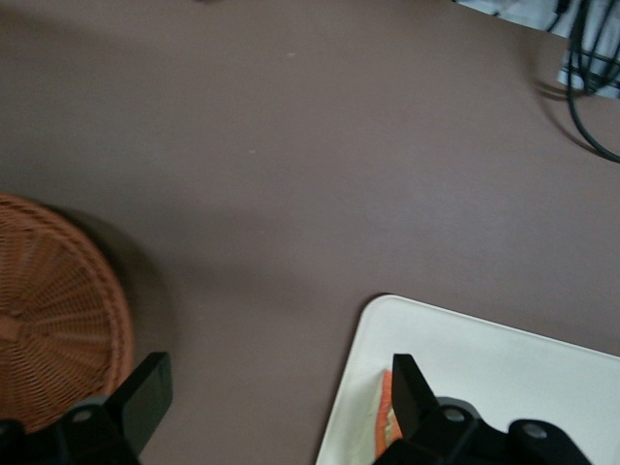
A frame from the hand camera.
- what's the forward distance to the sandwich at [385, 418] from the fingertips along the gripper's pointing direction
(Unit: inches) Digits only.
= 7.7
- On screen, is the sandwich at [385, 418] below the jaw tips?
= Yes.
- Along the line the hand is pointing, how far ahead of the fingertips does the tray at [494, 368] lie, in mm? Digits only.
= 257
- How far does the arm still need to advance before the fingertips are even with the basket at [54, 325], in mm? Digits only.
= 234
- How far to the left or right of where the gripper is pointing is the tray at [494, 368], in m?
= 0.229 to the right
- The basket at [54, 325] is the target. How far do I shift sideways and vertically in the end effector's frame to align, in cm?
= 26.7 to the left / 8.2 down
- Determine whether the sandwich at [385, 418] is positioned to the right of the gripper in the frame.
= Yes.
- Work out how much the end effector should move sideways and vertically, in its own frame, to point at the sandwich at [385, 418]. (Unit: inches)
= 3.5 to the right / 6.7 down
